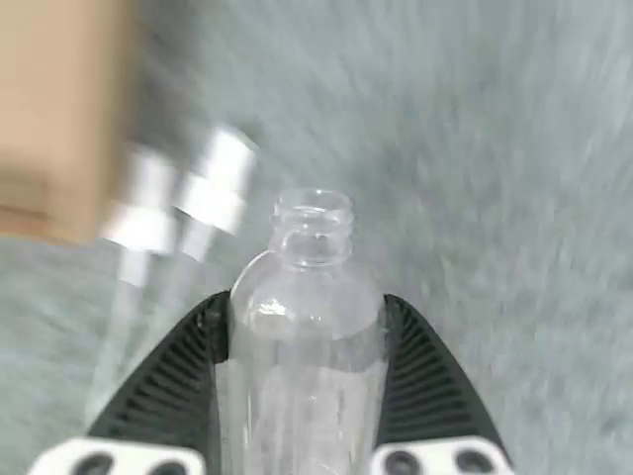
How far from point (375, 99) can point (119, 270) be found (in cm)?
13.9

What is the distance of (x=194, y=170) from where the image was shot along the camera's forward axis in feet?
0.65

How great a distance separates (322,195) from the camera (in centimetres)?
20.7

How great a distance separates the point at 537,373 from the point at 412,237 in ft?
0.35

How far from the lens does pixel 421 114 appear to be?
8.13 inches

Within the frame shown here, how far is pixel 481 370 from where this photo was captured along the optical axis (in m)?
0.24

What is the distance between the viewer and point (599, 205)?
9.02 inches

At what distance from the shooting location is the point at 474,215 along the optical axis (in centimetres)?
22.1

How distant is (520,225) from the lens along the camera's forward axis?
0.741 feet

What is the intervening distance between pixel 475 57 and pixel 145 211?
16.4cm

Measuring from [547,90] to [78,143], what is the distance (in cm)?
21.1

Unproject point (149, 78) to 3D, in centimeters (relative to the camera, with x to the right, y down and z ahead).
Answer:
(-7.3, -6.7, 18.7)

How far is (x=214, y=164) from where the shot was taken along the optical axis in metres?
0.20

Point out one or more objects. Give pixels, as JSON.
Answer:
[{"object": "bottle", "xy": [308, 346]}]

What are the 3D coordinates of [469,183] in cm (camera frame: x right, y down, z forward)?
(7.0, -2.7, 21.7)
